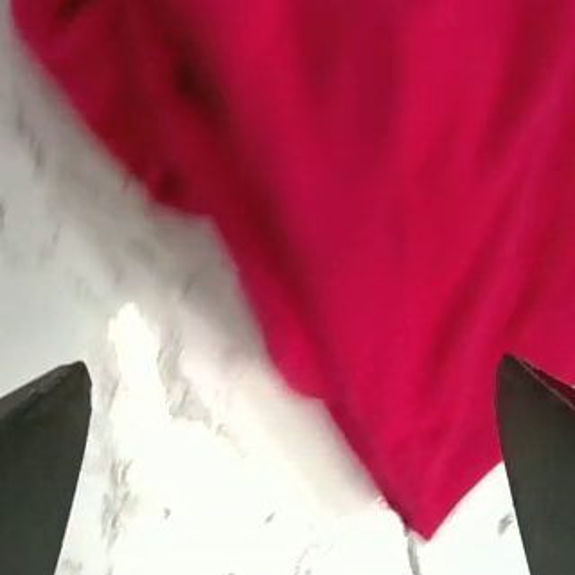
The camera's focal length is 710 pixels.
**Question:** Straight-line distance, gripper fingertips to the red cloth @ (428, 78)? Measure in cm. Leave out the unit.
**Answer:** 8.9

